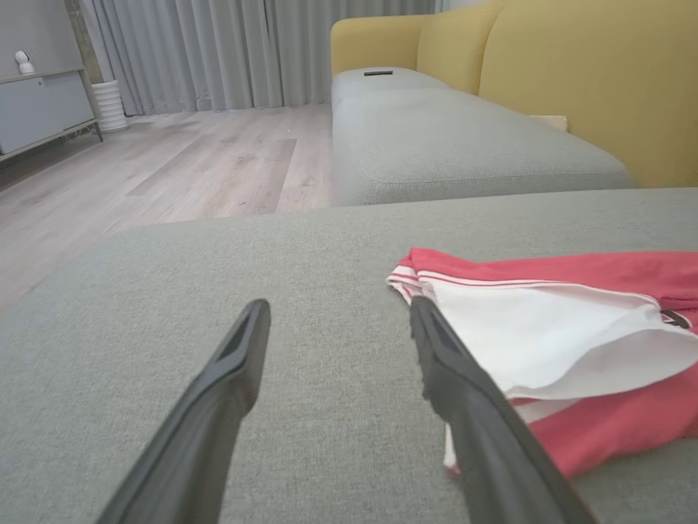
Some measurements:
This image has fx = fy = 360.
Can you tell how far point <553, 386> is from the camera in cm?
19 cm or so.
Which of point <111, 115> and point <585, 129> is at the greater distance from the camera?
It would be point <111, 115>.
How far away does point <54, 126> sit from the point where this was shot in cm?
Estimated at 210 cm.
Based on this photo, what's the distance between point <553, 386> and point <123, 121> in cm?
It's about 358 cm.
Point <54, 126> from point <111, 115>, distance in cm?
My estimate is 79 cm.
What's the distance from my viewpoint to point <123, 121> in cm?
Point <123, 121> sits about 290 cm away.
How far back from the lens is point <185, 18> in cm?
Maybe 317 cm.
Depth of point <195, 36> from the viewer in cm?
The camera is 324 cm from point <195, 36>.
